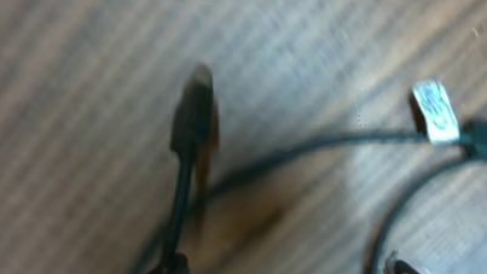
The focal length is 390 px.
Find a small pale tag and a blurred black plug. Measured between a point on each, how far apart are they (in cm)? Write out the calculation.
Small pale tag: at (434, 114), depth ≈ 12.8 cm
Blurred black plug: at (191, 120), depth ≈ 13.3 cm
Gap across the image ≈ 8.1 cm
Depth gap = 13.3 − 12.8 = 0.5 cm
Distance = √(gap across the image² + depth gap²) = √(8.1² + 0.5²) = 8.1 cm
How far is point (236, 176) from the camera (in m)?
0.136
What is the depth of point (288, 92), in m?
0.137
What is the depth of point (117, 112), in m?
0.135
